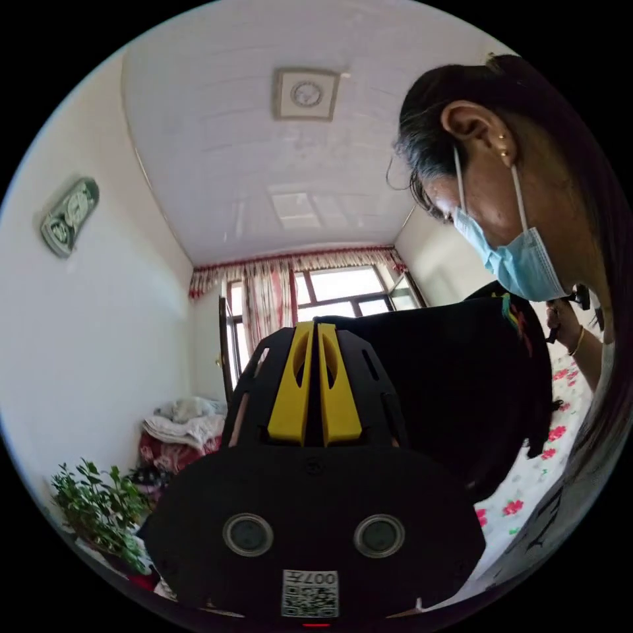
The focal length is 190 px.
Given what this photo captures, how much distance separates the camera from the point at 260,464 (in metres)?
0.045

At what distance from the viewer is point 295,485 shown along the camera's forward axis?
0.040 metres

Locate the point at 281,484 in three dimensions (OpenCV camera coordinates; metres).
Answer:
(-0.011, 0.047, 0.040)

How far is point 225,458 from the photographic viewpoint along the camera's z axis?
0.045 meters

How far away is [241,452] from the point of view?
0.048 metres

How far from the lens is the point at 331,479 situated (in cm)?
4.2

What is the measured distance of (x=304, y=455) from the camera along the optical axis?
0.159ft

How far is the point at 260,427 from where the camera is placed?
0.061 m

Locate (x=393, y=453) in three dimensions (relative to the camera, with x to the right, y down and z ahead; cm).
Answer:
(2.4, 4.3, 4.8)

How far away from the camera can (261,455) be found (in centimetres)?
4.7

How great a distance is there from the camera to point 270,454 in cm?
4.8

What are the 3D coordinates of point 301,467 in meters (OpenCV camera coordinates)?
(-0.005, 0.044, 0.045)
